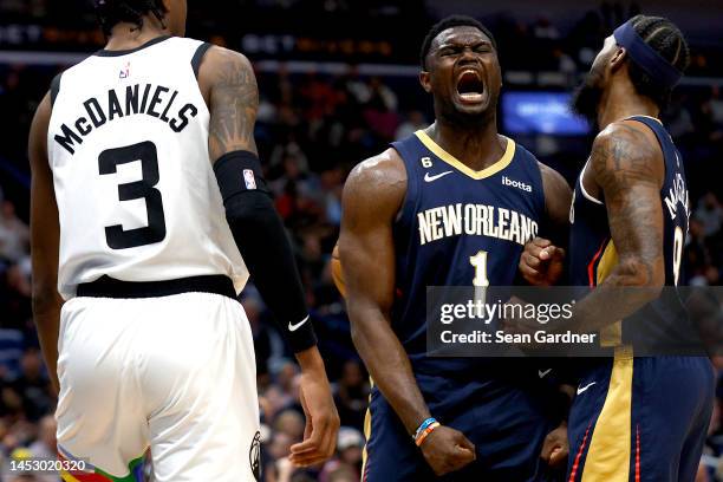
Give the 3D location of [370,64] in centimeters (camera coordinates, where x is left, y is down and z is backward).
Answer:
(-14, -270, -3350)

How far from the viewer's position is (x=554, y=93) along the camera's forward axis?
34312 millimetres

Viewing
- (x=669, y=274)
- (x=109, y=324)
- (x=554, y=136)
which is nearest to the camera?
(x=109, y=324)

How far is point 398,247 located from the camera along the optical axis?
29.2ft

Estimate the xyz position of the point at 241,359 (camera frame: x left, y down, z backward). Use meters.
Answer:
(0.35, 0.35, -6.44)

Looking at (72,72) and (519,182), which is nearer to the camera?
(72,72)

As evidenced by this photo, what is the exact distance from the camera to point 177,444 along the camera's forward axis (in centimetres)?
621

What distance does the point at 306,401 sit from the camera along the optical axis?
21.0 feet

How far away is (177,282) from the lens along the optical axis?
643 cm

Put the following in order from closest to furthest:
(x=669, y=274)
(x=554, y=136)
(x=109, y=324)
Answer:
(x=109, y=324) < (x=669, y=274) < (x=554, y=136)

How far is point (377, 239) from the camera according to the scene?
8766mm

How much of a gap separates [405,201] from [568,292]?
2.57ft

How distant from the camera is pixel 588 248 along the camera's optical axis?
8.35 metres

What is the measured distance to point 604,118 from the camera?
880 cm

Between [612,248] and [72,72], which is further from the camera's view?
[612,248]

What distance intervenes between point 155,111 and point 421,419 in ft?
7.39

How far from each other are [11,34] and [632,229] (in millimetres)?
22937

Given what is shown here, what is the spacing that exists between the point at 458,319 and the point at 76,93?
2369 millimetres

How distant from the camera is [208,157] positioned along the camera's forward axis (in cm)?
662

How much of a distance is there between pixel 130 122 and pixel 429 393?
246 cm

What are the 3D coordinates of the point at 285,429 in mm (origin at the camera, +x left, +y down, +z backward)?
(652, 1613, -18734)

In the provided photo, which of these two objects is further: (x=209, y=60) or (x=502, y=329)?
(x=502, y=329)

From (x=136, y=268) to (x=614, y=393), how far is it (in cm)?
224
